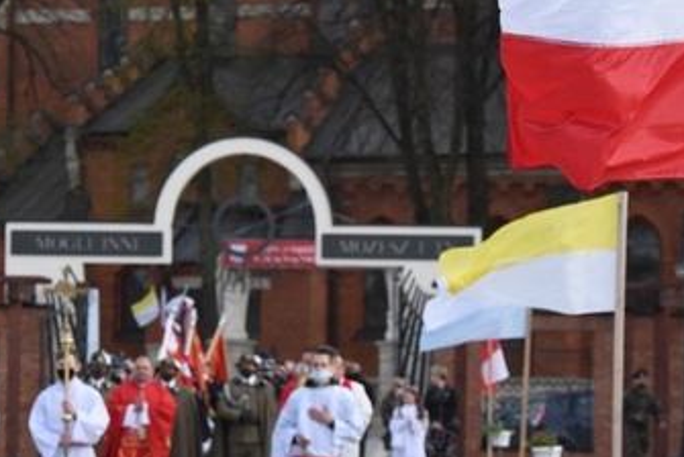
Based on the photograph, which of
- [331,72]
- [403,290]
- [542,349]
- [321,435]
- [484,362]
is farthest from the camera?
[331,72]

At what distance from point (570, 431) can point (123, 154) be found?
20532mm

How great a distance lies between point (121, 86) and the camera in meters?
65.3

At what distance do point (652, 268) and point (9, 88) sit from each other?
1704 cm

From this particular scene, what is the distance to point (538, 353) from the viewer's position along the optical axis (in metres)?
43.8

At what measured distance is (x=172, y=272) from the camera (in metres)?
61.9

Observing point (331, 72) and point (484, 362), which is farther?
point (331, 72)

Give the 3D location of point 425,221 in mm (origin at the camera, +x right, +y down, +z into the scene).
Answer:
(1622, -139, 52940)

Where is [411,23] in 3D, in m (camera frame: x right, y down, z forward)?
(1.32, -3.91, 52.03)

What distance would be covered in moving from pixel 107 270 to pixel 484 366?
28673 mm

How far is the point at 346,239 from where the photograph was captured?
43.1 metres

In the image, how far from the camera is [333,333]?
6187 cm

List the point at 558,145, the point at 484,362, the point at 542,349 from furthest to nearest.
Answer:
the point at 542,349 → the point at 484,362 → the point at 558,145

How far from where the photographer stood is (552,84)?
33.1 ft

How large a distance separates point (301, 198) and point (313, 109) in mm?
2636

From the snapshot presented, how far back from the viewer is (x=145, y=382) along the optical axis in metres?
26.7

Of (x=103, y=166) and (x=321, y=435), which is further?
(x=103, y=166)

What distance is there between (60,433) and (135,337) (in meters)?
41.6

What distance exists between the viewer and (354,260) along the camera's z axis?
1702 inches

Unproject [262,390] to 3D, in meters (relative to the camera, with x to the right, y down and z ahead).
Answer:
(-0.90, 1.83, 30.82)

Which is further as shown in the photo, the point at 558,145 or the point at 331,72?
the point at 331,72

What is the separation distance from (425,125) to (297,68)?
5560mm

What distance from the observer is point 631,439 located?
36.6m
